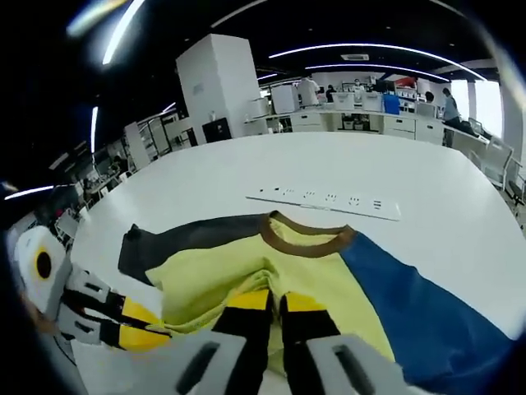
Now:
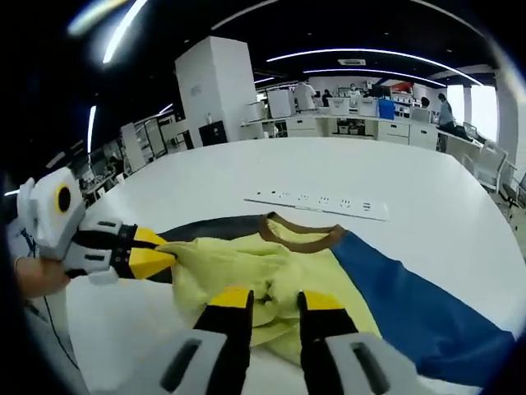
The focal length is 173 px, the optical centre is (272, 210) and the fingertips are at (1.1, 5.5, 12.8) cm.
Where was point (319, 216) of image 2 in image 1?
[326, 216]
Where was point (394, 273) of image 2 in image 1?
[409, 280]
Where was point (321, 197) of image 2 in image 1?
[328, 195]
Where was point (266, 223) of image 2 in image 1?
[269, 223]
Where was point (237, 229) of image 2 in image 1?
[237, 229]
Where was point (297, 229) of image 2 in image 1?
[303, 230]
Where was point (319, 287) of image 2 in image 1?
[324, 294]
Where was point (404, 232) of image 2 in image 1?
[418, 233]
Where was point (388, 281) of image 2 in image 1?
[401, 289]
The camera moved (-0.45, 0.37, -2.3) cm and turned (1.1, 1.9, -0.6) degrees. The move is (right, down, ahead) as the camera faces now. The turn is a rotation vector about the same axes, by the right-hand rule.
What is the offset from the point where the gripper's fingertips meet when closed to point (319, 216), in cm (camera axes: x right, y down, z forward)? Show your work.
Match in image 1: (326, 216)
Lens distortion: small
With the camera's turn undone = (326, 216) rotated by (-1.1, -1.9, 0.6) degrees = (320, 220)
Parallax in y = 220 - 216 = 4 px, too small to triangulate
Depth: about 29.7 cm
Right of the camera = (x - centre x) * depth / focal length = (319 - 272) * 29.7 / 173 = 8.1 cm
Down from the camera = (y - centre y) * depth / focal length = (216 - 210) * 29.7 / 173 = 1.0 cm
From the fingertips = (right, down, depth) - fingertips = (8.1, 1.0, 29.7) - (1.1, 5.5, 12.8) = (7.0, -4.5, 16.9) cm
If I closed now, would that point be between the fingertips? no
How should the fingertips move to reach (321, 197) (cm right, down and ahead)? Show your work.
Match in image 1: (328, 195)
Lens distortion: small
With the camera's turn undone = (328, 195) rotated by (-1.1, -1.9, 0.6) degrees = (322, 199)
Parallax in y = 199 - 197 = 2 px, too small to triangulate
Depth: about 34.3 cm
Right of the camera: about 10.0 cm
Down from the camera: about -2.5 cm
From the fingertips = (right, down, depth) - fingertips = (10.0, -2.5, 34.3) - (1.1, 5.5, 12.8) = (8.9, -8.0, 21.5) cm
If I closed now, would that point be between the fingertips? no
